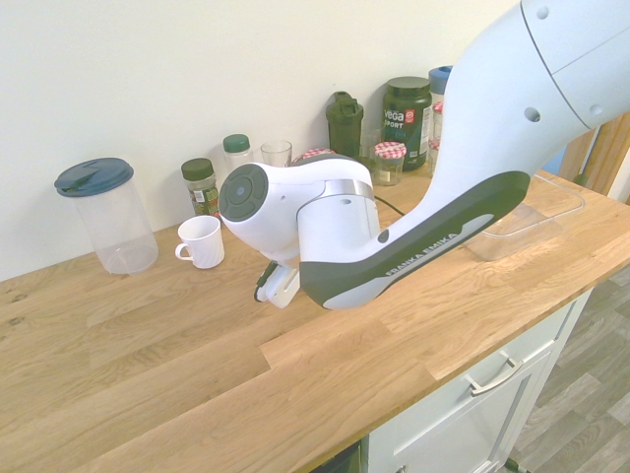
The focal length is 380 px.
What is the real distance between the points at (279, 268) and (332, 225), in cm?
18.6
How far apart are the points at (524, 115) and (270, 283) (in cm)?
40.0
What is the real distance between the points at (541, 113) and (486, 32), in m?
0.07
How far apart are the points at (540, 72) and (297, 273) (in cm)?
42.4
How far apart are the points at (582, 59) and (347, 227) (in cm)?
23.7
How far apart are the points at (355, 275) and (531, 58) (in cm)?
22.4
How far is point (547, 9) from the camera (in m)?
0.24
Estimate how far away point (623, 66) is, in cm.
22.8
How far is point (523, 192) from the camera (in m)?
0.30
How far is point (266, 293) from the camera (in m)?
0.57
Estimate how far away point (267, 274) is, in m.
0.56
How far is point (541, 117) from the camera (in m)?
0.26
